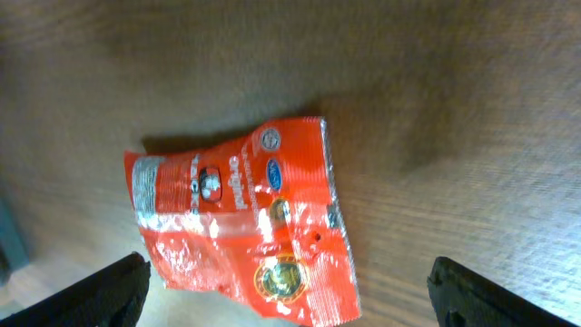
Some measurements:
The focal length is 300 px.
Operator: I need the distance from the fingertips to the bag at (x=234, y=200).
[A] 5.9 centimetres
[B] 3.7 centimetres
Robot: [A] 5.9 centimetres
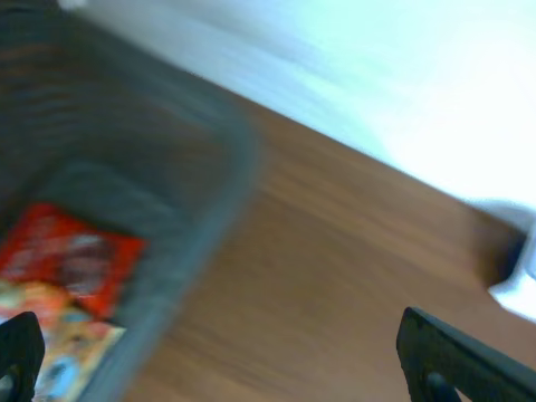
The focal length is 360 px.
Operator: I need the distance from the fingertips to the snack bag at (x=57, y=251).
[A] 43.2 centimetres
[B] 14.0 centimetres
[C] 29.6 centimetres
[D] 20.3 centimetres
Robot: [A] 43.2 centimetres
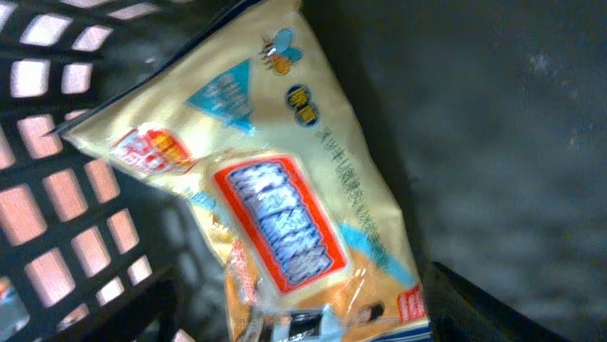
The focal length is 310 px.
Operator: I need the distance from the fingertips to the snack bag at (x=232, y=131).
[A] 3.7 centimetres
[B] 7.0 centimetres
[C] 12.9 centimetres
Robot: [B] 7.0 centimetres
